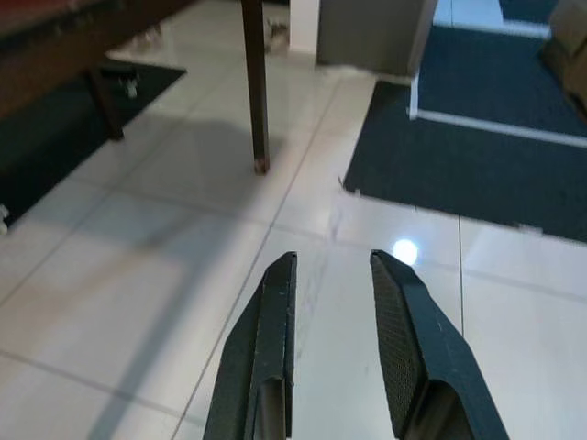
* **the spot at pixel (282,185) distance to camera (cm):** 119.2
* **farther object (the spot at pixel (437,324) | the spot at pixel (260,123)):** spot at pixel (260,123)
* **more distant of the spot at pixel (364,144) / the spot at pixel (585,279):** spot at pixel (364,144)
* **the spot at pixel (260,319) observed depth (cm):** 7.9
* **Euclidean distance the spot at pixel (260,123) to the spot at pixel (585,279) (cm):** 97.6
